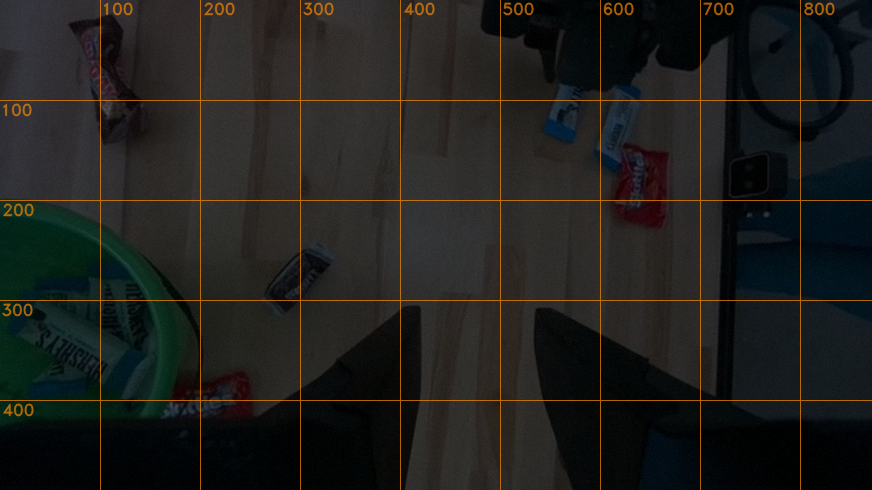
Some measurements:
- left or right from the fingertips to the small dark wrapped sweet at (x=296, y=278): left
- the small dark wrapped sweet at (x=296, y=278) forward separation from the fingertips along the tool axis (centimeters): 24.4
